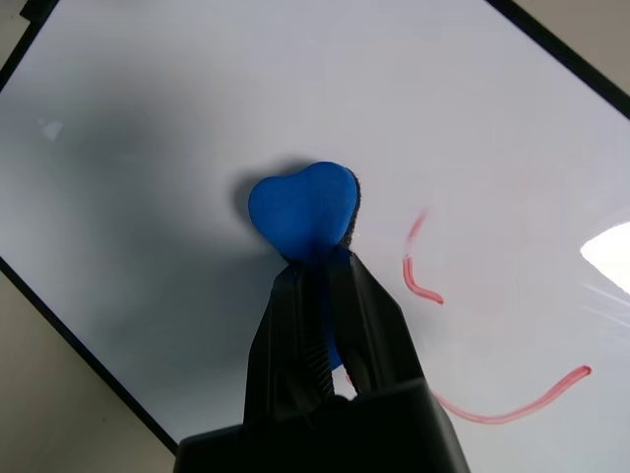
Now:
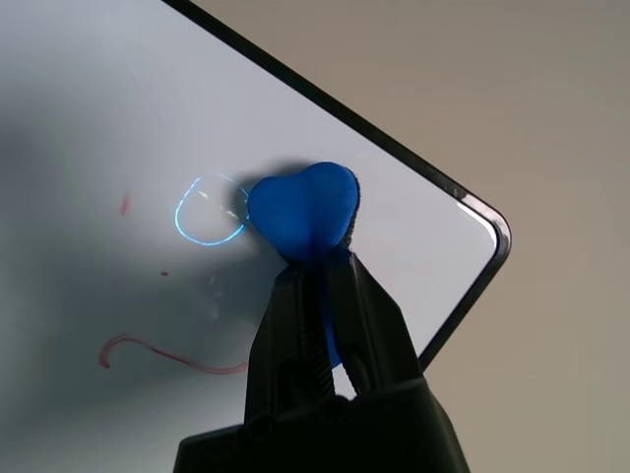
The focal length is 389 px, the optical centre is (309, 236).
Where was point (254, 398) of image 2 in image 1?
on the gripper
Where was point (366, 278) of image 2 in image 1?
on the gripper
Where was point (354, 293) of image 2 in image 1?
on the gripper
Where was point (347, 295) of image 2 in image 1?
on the gripper
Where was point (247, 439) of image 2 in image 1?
on the gripper
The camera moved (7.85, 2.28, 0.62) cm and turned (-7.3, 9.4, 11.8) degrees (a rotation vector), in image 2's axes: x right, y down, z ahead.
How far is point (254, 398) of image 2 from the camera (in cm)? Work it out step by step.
Match in image 1: it moves with the camera, so can't triangulate
Depth by eye ≈ 8.3 cm
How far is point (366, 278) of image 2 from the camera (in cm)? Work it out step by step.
Match in image 1: it moves with the camera, so can't triangulate
Depth by eye ≈ 10.5 cm
